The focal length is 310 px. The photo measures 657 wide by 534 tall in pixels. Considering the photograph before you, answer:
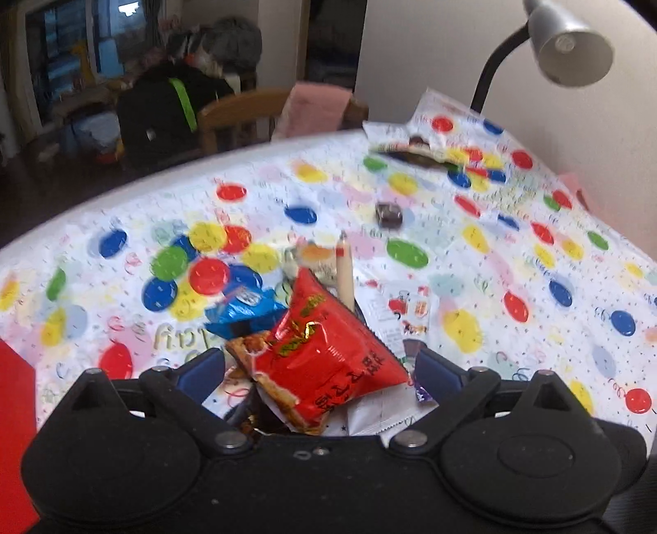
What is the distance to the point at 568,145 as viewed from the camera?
1.595ft

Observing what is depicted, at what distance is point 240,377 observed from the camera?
0.232m

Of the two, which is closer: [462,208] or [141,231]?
[141,231]

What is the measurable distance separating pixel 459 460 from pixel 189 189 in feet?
1.482

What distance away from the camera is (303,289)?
0.205 meters

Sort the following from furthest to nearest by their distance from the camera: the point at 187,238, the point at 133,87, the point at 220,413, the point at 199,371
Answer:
the point at 133,87, the point at 187,238, the point at 220,413, the point at 199,371

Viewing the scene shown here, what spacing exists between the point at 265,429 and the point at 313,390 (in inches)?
1.82

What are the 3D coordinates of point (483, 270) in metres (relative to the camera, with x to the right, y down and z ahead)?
(0.187, -0.011, 0.321)

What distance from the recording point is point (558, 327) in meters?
0.294

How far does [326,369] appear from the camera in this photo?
0.587 ft

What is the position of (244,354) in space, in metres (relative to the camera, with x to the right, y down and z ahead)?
(-0.054, 0.052, 0.205)

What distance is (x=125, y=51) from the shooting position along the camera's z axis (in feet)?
8.600

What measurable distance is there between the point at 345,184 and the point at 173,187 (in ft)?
0.855

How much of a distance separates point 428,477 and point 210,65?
6.779ft

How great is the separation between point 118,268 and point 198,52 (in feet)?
6.839

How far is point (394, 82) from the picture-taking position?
0.849 m

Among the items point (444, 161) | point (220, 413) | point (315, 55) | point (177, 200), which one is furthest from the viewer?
point (315, 55)

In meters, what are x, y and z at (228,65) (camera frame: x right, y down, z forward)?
(-0.578, -1.322, 1.482)

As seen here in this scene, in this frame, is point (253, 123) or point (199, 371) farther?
point (253, 123)

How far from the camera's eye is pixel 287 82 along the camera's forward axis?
179.4 centimetres

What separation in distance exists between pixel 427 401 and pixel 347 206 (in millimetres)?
269

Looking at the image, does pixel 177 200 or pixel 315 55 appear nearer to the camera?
pixel 177 200

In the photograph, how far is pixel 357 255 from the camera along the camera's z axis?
341mm
